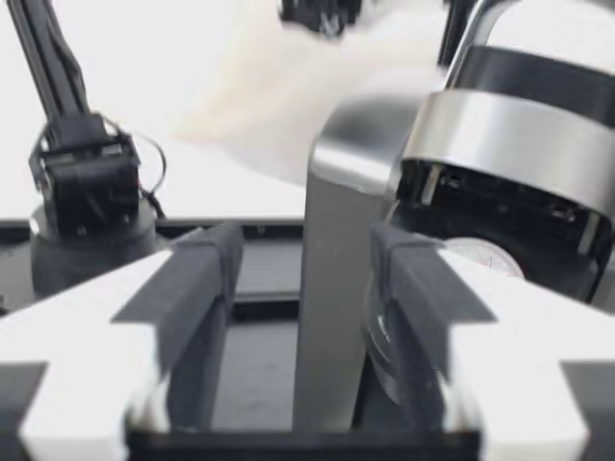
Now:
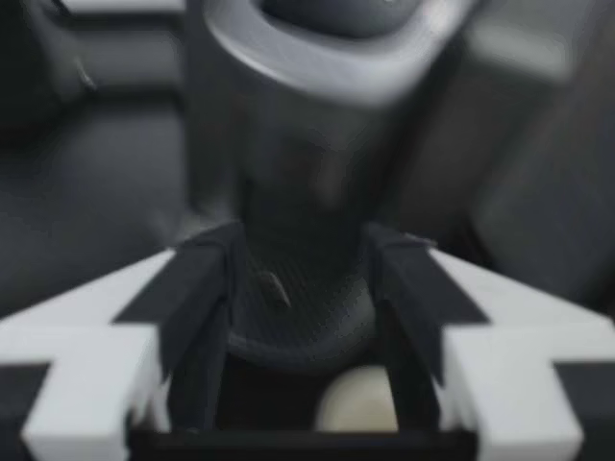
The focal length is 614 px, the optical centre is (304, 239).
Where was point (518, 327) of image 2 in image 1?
on the gripper
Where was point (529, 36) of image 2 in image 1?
out of view
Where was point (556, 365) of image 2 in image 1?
on the gripper
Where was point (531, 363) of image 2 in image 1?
on the gripper
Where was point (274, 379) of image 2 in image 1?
out of view
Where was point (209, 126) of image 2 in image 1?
[334, 359]
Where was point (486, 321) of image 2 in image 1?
on the gripper
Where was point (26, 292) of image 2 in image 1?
out of view
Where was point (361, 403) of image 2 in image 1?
out of view
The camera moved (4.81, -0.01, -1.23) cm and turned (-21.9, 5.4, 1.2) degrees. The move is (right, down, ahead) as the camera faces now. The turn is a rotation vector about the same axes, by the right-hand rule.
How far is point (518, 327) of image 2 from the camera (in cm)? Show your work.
Match in image 1: it moves with the camera, so can't triangulate
Estimated depth ~ 6.9 cm
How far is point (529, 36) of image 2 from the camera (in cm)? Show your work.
Match in image 1: out of view, so can't triangulate
Estimated depth ~ 32.6 cm
